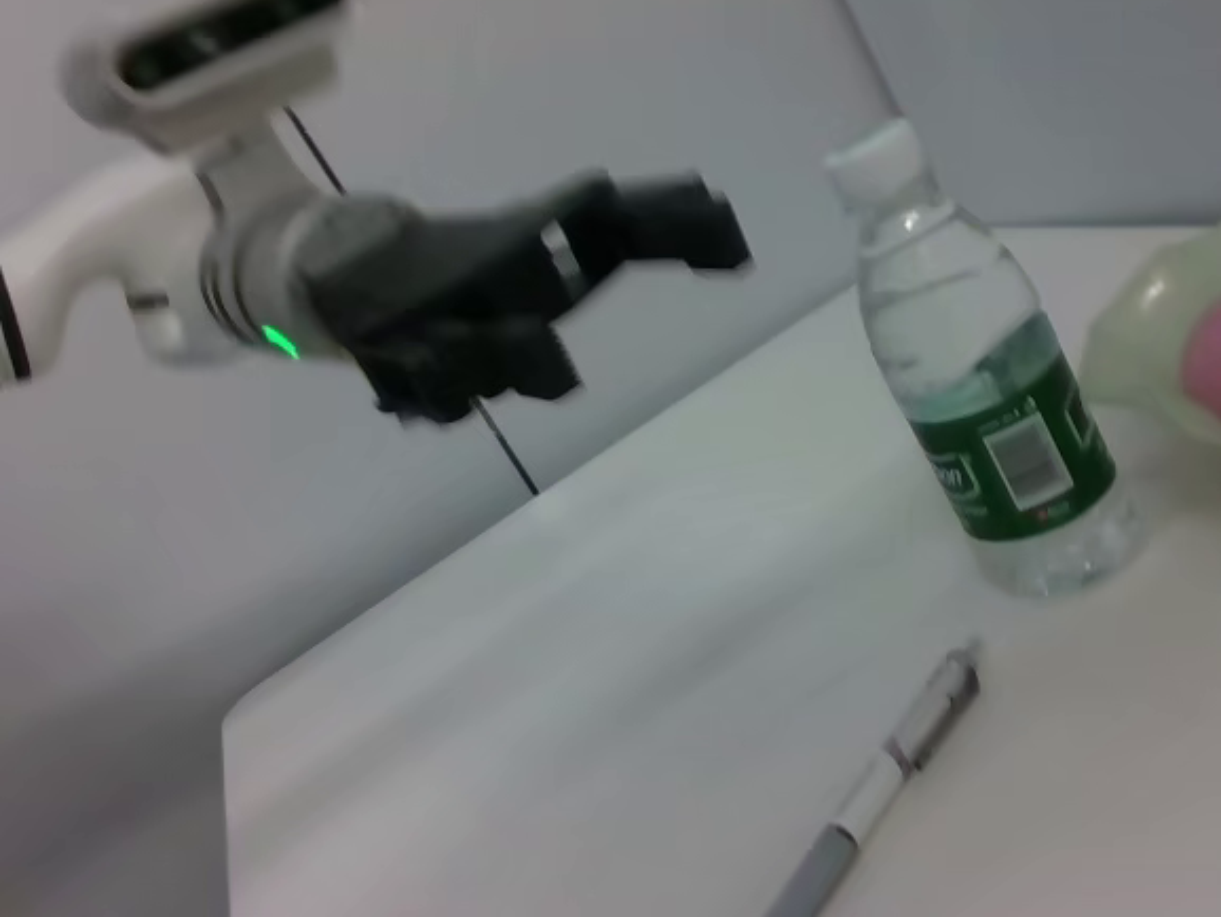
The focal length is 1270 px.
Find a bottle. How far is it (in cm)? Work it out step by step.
Position in the image: (989, 408)
Edge pixels: (862, 139), (1083, 582)
Size in the image = √((1083 - 862)² + (582 - 139)²) = 495 px
Real size ≈ 17.4 cm
Distance = focal length × real size / size in the image = 1270 × 17.4 / 495 = 44.6 cm
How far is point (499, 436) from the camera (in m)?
0.87
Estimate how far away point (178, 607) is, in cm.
79.3
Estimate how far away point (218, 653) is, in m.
0.81
